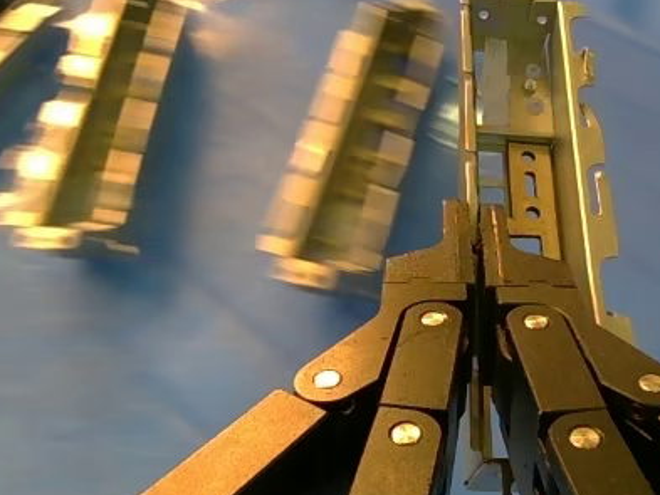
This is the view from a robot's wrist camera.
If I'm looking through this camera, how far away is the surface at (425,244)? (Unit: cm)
Roughly 24.5 centimeters.
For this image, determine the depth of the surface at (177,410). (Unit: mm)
Looks like 227 millimeters.
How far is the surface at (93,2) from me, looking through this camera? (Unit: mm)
Depth: 342 millimeters.
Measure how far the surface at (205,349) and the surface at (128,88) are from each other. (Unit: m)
They're about 0.110 meters apart.
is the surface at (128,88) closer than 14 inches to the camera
Yes.
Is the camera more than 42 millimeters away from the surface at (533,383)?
Yes.
